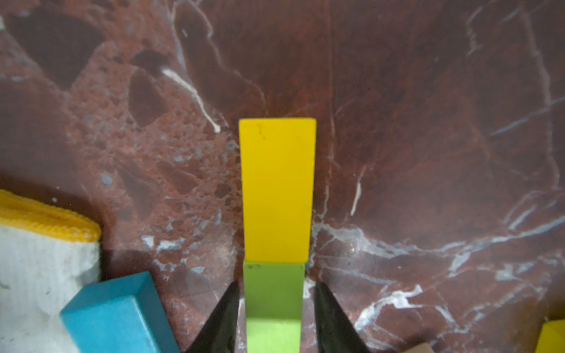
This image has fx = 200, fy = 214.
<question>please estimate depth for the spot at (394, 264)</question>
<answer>about 0.090 m</answer>
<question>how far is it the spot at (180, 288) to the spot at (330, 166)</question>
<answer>about 0.090 m</answer>
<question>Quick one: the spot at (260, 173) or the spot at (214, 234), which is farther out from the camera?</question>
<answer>the spot at (214, 234)</answer>
